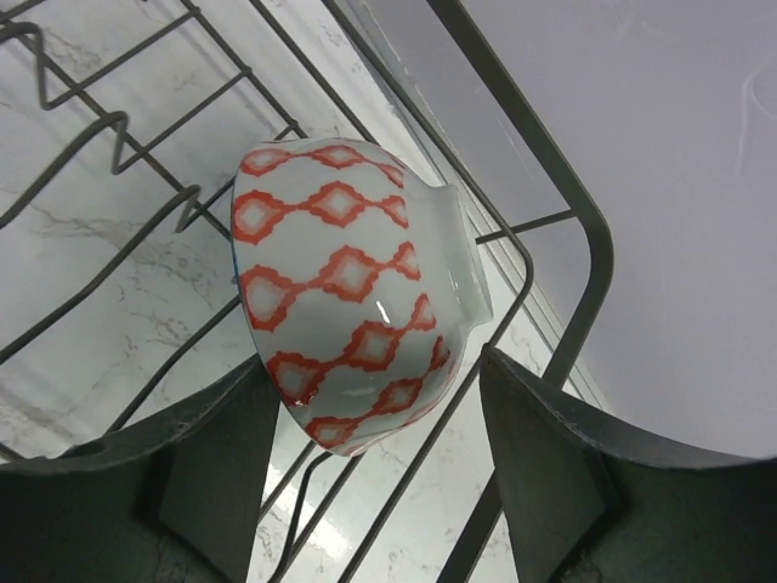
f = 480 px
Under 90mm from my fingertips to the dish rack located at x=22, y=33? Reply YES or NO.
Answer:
NO.
